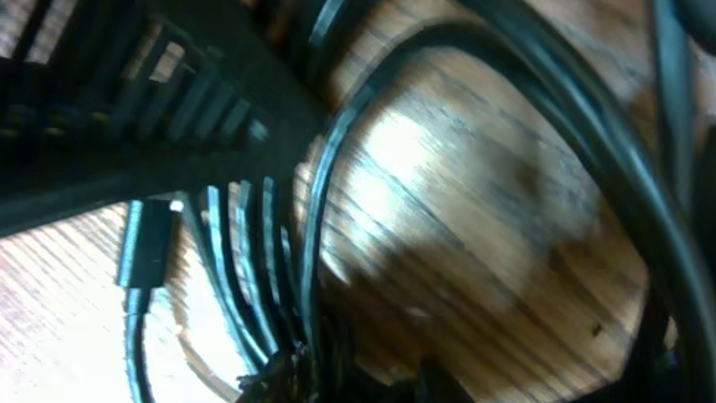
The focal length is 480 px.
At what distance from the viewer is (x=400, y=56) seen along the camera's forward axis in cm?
10.2

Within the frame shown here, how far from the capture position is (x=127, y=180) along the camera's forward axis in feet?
0.241

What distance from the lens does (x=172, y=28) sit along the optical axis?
65 millimetres

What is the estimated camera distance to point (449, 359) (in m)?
0.113

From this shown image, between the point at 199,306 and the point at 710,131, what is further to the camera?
the point at 199,306

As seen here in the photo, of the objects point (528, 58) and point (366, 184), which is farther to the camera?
point (366, 184)

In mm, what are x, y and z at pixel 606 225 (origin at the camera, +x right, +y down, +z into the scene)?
(52, 5, 98)

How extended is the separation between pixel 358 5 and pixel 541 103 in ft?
0.143

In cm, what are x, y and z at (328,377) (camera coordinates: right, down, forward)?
(-0.7, 3.9, 10.7)

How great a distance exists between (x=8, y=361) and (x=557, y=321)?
163 millimetres

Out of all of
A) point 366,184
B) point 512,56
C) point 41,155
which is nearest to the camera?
point 41,155

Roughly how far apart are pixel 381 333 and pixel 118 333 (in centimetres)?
7.8

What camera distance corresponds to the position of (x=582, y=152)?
81 millimetres

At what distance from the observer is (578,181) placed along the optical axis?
9.8 cm

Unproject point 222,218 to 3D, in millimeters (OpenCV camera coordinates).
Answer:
(-32, 4, 113)

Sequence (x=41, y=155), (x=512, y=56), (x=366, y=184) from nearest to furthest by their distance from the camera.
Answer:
(x=41, y=155)
(x=512, y=56)
(x=366, y=184)

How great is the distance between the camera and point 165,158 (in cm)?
7.7

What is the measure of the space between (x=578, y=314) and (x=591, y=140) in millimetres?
44

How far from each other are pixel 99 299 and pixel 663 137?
14.5 centimetres

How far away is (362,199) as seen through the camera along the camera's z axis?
110mm

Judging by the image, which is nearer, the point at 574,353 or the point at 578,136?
the point at 578,136

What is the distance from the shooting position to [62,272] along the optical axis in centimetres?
13.8

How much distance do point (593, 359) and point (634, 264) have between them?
0.077 ft
